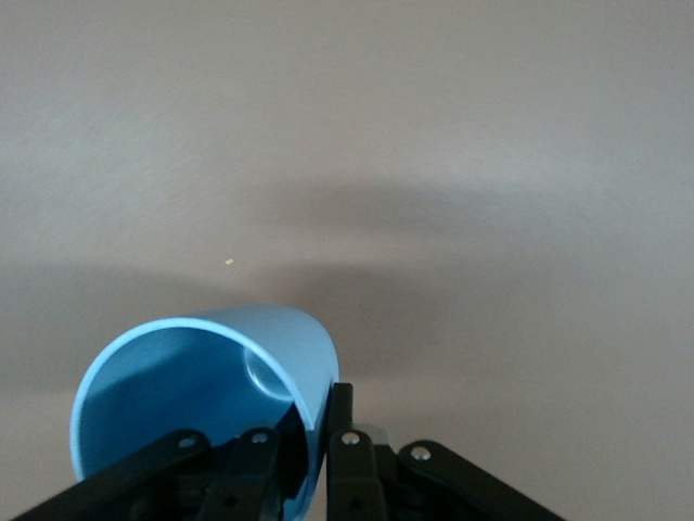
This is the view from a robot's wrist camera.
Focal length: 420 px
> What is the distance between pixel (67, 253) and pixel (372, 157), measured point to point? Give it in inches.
Looks like 7.5in.
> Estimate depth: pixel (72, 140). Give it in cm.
Estimated at 23.5cm.
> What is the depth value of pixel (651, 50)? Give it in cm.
I'd estimate 29.5cm.
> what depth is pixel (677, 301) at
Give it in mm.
Estimated at 335mm.
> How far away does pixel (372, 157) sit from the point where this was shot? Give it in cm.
26.9cm or so.
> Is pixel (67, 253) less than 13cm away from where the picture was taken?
No
